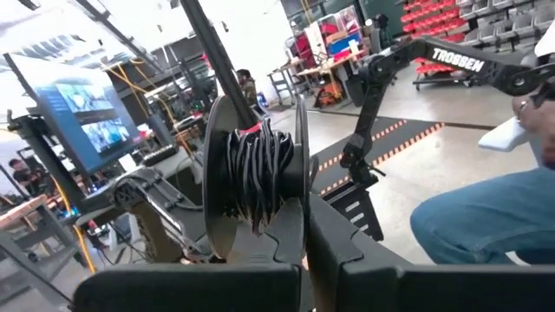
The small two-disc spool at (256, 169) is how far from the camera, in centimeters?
Maybe 11.8 centimeters.

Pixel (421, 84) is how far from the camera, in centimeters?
Maybe 401.5 centimeters.

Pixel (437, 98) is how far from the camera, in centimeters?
Maybe 336.3 centimeters.

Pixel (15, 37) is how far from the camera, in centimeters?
Maybe 345.5 centimeters.

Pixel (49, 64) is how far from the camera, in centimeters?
Maybe 98.6 centimeters.

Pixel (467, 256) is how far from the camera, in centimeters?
Maybe 63.7 centimeters.

